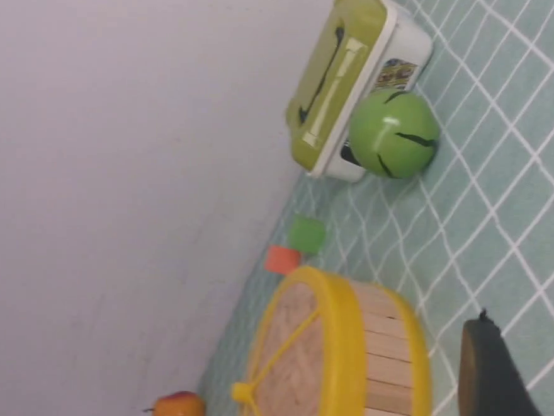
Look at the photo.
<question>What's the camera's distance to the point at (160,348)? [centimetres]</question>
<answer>Roughly 114.2 cm from the viewpoint.</answer>
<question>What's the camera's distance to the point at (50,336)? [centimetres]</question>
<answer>Roughly 109.7 cm from the viewpoint.</answer>
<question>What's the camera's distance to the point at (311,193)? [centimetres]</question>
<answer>Roughly 81.4 cm from the viewpoint.</answer>
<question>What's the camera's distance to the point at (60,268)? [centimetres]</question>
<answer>Roughly 101.2 cm from the viewpoint.</answer>
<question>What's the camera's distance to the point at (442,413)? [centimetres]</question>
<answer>Roughly 38.7 cm from the viewpoint.</answer>
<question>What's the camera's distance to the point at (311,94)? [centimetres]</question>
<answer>Roughly 62.8 cm from the viewpoint.</answer>
